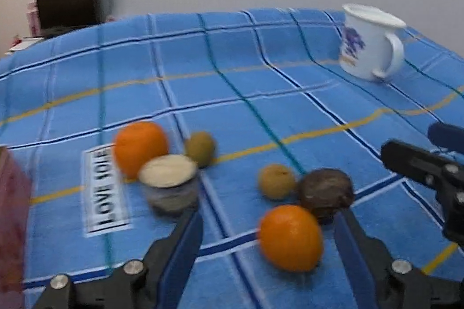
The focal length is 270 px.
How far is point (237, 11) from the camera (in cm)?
39.5
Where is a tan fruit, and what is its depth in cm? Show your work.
Position in the image: (276, 181)
Endpoints: (259, 190), (293, 173)
Apparent size = √((293 - 259)² + (190 - 173)²) = 38 px
Physical size ≈ 2.7 cm
Depth = focal length · physical size / apparent size = 270 · 2.7 / 38 = 19.2 cm
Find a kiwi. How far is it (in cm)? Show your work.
Position in the image: (199, 148)
Endpoints: (189, 137), (215, 160)
Apparent size = √((215 - 189)² + (160 - 137)²) = 35 px
Physical size ≈ 2.8 cm
Depth = focal length · physical size / apparent size = 270 · 2.8 / 35 = 21.6 cm
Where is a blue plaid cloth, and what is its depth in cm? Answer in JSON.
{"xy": [276, 92], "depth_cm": 31.0}
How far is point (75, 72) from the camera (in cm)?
28.4
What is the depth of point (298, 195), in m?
0.182
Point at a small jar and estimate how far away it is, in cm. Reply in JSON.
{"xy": [169, 183], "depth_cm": 15.1}
